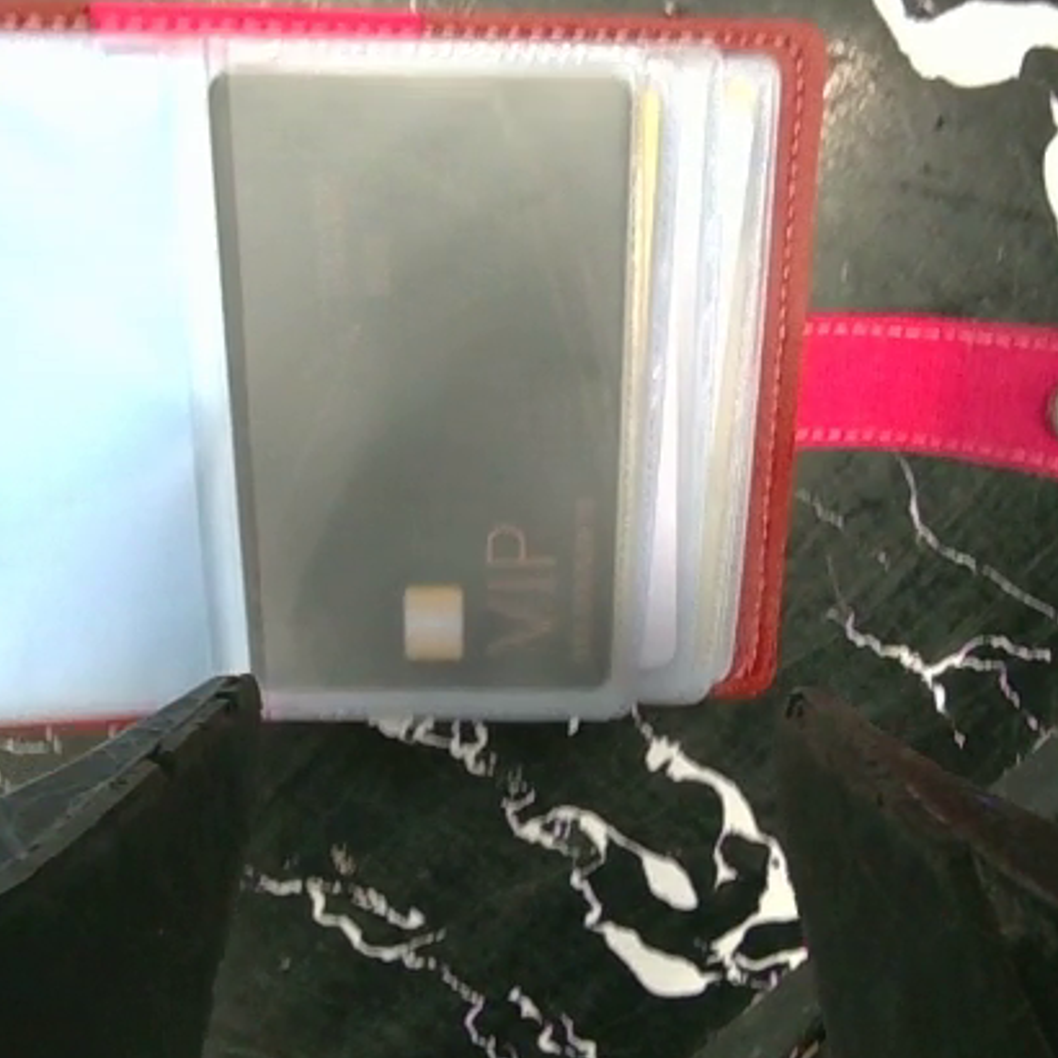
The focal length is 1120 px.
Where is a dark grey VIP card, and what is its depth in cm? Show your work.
Location: (424, 192)
Endpoints: (423, 76), (423, 687)
Span in the image = 687 - 76 = 611 px
Actual span ~ 8.4 cm
Depth = focal length * actual span / span in the image = 1120 * 8.4 / 611 = 15.4 cm
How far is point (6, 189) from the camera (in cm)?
14.3
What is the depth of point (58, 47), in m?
0.139
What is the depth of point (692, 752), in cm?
20.0
